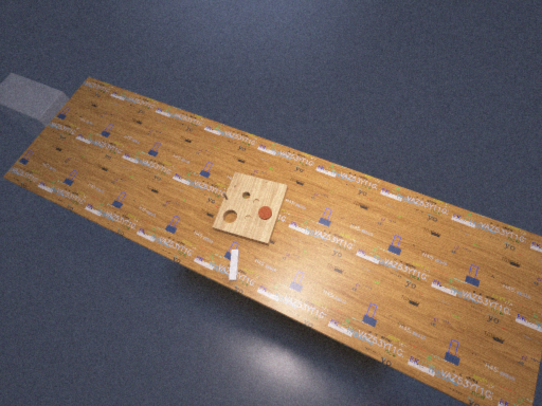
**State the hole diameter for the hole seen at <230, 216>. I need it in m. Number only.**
0.05

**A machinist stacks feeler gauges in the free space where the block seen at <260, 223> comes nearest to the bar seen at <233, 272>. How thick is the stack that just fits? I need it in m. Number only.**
0.04

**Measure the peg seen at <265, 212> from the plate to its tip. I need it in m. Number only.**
0.01

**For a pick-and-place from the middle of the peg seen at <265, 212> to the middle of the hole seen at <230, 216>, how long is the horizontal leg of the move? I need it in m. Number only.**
0.11

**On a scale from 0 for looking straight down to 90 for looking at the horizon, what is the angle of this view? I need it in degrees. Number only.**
25

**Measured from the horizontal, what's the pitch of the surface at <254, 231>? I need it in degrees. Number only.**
0

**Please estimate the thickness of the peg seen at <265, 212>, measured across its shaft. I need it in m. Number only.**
0.04

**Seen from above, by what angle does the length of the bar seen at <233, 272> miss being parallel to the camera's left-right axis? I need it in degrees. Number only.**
87

